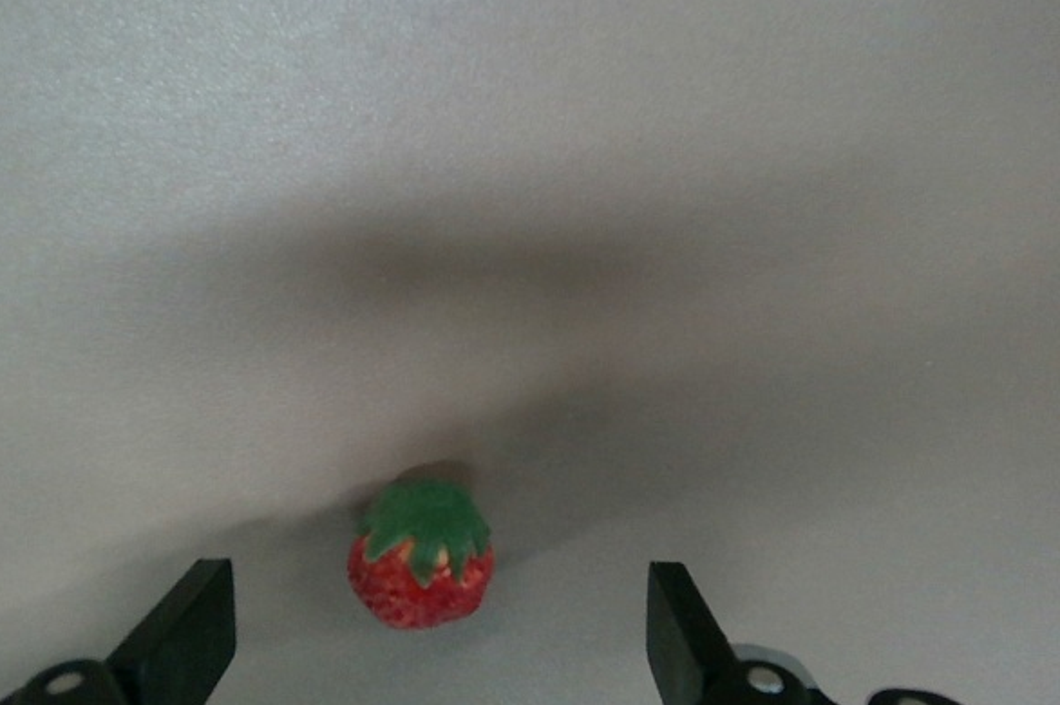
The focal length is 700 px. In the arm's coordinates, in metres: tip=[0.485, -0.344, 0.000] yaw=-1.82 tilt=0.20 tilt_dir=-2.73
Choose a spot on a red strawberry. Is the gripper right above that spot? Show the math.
Red strawberry: at (422, 555)
Where the gripper would land: (442, 576)
Offset right in the image ≈ -0.004 m
Offset up in the image ≈ 0.016 m
Image right, in the arm's axes = (cos(yaw), sin(yaw)) = (cos(-1.82), sin(-1.82)) = (-0.247, -0.969)
Image up, in the arm's axes = (-sin(yaw), cos(yaw)) = (0.969, -0.247)
Move = offset right * image right + offset up * image up = -0.004 * (-0.247, -0.969) + 0.016 * (0.969, -0.247) = (0.016, 0.000) m
Target = tip + move = (0.485, -0.344) + (0.016, 0.000) = (0.501, -0.344) m
Length of the move = sqrt(0.016^2 + 0.000^2) = 0.016 m
Lined up (within 0.02 m)? 0.016 < 0.02, so yes
